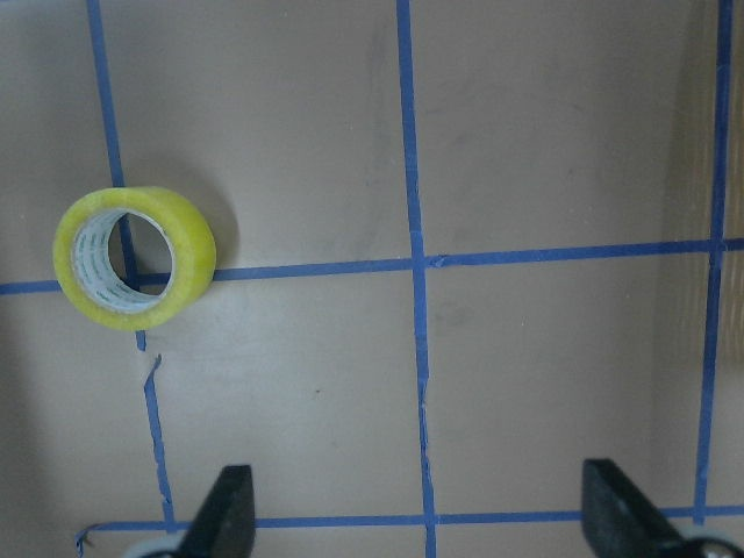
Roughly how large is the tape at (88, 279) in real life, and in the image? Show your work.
Physical size ≈ 12.0 cm
Edges: (54, 259), (215, 259)
Size in pixels = 215 - 54 = 161 px
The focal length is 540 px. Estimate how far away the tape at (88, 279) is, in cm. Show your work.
Distance = focal length × physical size / size in pixels = 540 × 12.0 / 161 = 40.2 cm
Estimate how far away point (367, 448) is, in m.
0.484
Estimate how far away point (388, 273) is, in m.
0.450
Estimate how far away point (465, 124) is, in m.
0.421
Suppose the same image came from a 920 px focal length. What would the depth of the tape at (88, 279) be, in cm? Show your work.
Distance = focal length × physical size / size in pixels = 920 × 12.0 / 161 = 68.6 cm
